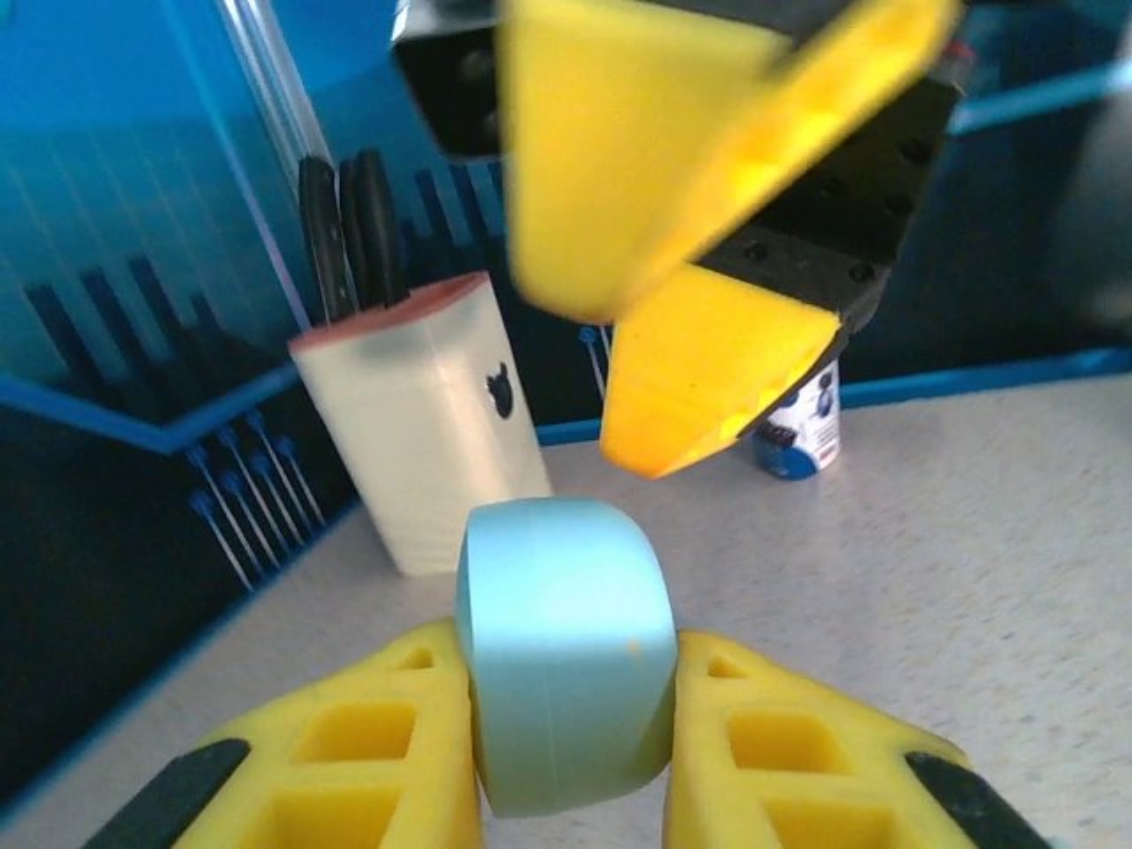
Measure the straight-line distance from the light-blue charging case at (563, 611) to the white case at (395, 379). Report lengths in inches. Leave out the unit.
16.2

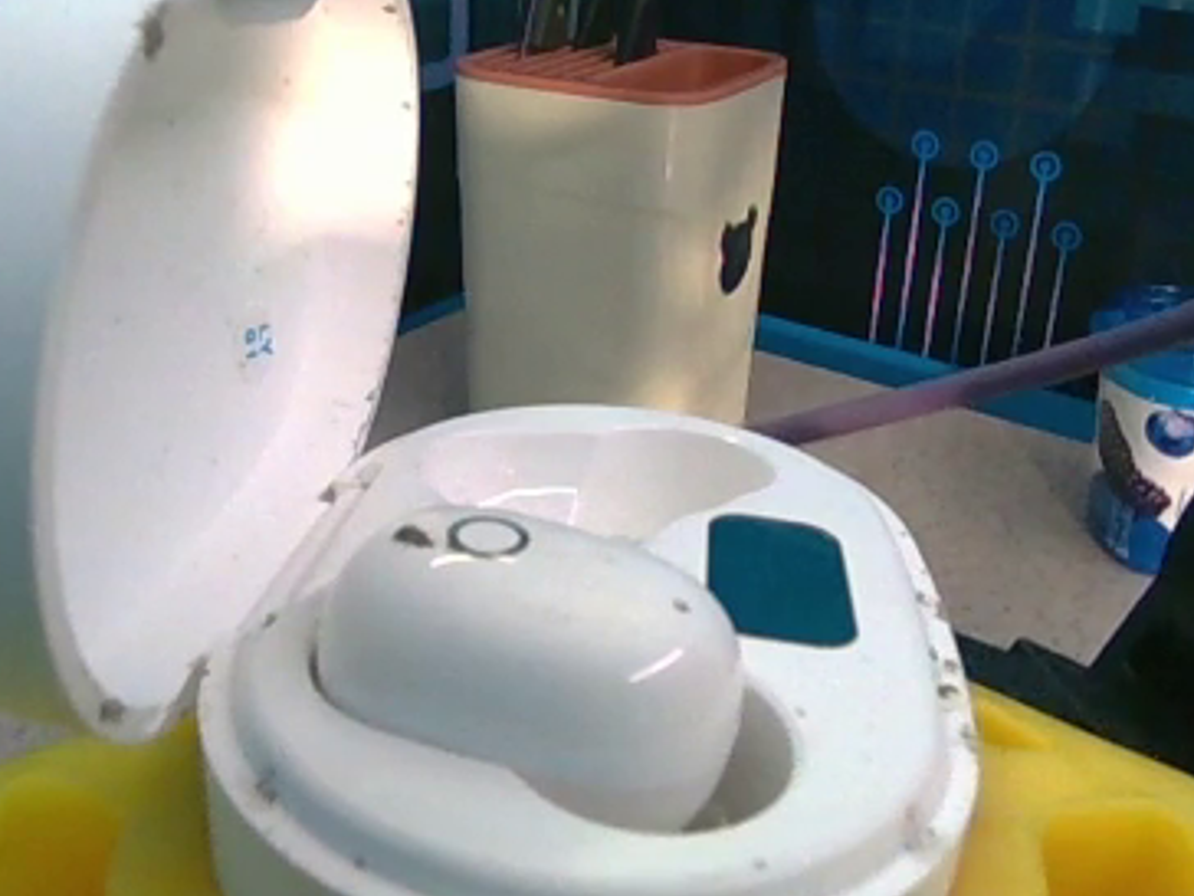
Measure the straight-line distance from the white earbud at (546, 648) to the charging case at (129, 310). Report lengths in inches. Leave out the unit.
1.1

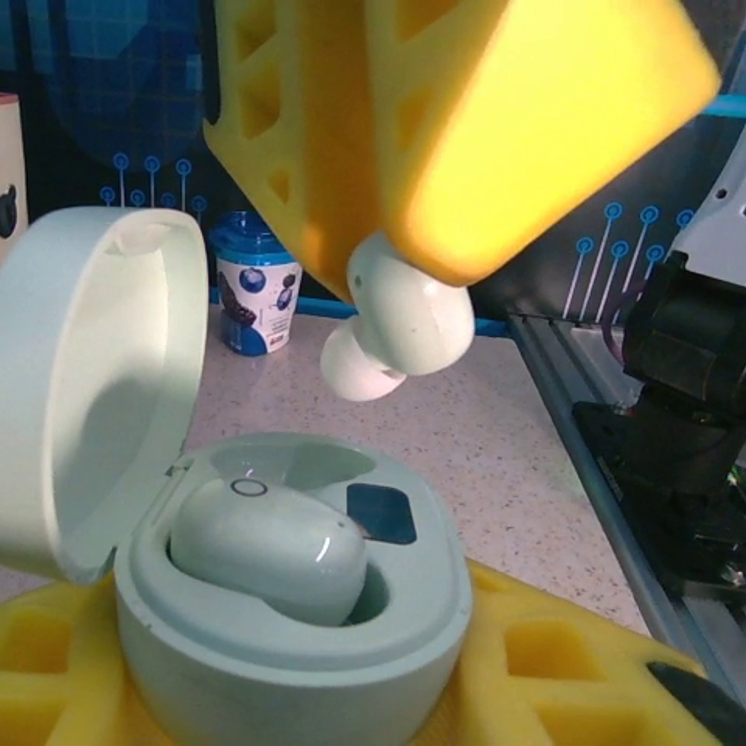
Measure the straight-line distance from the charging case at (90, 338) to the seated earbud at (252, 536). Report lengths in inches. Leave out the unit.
1.4

